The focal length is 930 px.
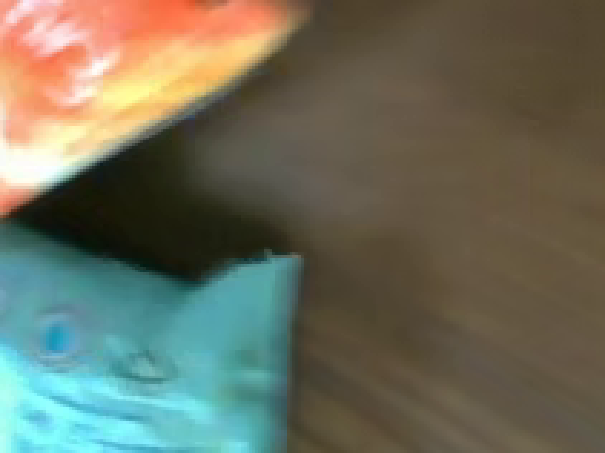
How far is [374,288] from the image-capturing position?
168mm

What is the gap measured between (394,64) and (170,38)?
37mm

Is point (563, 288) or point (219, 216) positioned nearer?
point (563, 288)

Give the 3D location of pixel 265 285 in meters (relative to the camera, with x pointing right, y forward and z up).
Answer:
(-0.007, 0.160, -0.010)

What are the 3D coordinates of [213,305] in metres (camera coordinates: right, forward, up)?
(-0.015, 0.158, -0.014)

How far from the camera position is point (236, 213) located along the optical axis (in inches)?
6.97

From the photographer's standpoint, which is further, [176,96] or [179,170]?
[179,170]

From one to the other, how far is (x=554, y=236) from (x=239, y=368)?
0.186 ft

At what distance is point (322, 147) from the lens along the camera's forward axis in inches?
6.54

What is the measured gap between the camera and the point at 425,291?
0.163 metres

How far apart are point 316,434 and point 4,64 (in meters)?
0.088

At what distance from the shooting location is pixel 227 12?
0.144 meters

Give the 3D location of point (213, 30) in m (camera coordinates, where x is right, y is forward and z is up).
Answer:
(-0.014, 0.145, 0.030)

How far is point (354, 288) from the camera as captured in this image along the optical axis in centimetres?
16.9

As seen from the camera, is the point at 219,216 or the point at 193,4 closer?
the point at 193,4

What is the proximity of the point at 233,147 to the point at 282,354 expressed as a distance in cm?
3.9

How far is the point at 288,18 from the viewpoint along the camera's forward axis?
146mm

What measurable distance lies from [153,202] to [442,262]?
6.0 cm

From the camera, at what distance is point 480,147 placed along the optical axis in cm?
15.4

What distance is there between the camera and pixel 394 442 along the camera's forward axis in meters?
0.173
